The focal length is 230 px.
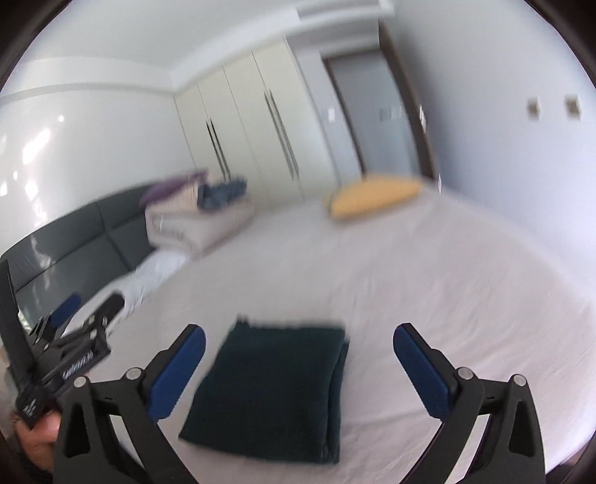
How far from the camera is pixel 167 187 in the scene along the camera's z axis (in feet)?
3.92

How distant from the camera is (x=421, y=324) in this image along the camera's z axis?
32.2cm

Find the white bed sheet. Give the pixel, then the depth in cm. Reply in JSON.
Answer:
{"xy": [428, 283], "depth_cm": 40.1}

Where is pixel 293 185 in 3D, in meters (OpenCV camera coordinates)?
(-0.066, -0.720, 2.281)

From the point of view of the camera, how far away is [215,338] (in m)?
0.48

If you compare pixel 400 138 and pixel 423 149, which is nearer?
pixel 423 149

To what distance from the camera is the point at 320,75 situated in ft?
7.17

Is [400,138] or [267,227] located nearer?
[267,227]

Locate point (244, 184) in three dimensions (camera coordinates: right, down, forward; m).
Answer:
(-0.403, -0.517, 1.584)

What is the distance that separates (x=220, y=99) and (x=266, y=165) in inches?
37.88

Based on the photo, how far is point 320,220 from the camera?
41.80 inches

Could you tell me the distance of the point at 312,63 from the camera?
2.11 m

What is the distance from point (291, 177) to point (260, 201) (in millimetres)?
430

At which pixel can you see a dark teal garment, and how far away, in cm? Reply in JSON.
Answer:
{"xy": [276, 387], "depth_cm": 29.2}

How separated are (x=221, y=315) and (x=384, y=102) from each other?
12.152 ft

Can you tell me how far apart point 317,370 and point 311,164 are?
2.15m

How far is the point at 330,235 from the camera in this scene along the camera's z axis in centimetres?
83.2

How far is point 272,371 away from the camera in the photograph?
1.067ft

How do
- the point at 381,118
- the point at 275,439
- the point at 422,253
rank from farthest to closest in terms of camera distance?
the point at 381,118, the point at 422,253, the point at 275,439
